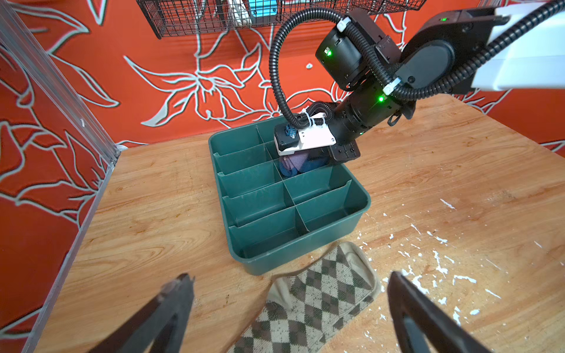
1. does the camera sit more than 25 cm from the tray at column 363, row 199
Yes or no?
yes
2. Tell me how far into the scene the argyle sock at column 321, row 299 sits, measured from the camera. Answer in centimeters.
about 30.1 cm
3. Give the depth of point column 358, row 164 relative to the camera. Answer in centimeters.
about 50.1 cm
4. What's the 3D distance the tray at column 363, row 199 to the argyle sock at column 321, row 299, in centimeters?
about 16.4 cm
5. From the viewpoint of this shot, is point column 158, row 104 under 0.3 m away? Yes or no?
no
